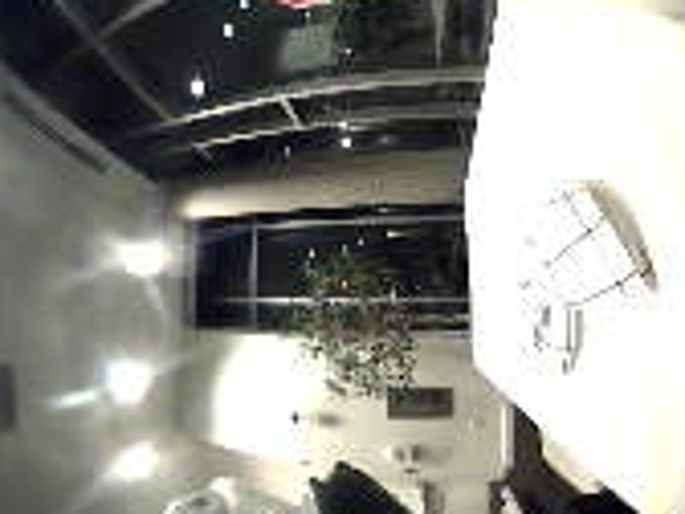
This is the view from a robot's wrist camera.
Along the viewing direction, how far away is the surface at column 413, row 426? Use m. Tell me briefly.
I'd estimate 3.23 m.

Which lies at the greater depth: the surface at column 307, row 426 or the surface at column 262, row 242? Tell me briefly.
The surface at column 262, row 242 sits farther back.

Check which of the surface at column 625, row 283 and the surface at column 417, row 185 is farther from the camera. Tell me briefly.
I'd go with the surface at column 417, row 185.

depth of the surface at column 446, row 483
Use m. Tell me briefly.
Depth: 3.16 m.

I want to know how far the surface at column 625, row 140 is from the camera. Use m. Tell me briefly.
The depth is 0.20 m.

